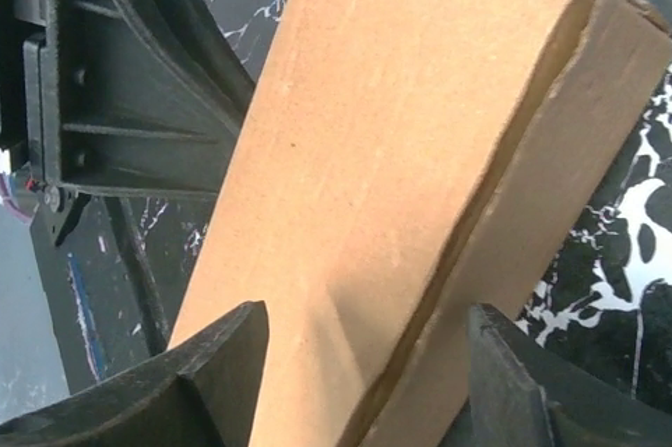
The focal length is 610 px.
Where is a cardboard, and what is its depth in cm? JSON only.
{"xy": [464, 66], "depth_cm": 13.8}
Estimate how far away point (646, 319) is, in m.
0.159
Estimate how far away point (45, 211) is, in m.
0.469
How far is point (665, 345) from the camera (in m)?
0.156
